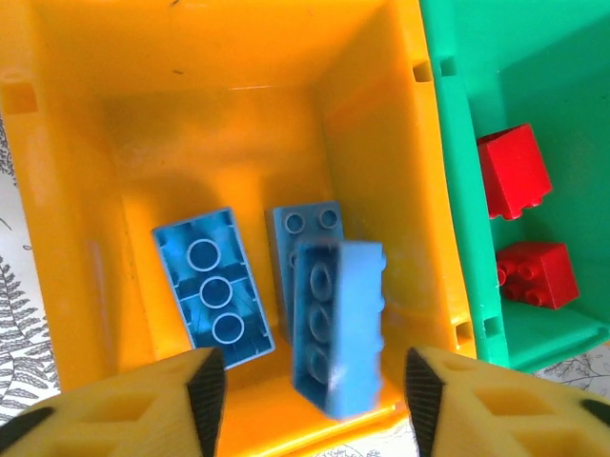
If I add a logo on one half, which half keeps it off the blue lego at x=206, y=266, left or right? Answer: right
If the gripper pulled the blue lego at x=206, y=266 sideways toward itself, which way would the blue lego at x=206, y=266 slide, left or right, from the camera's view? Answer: right
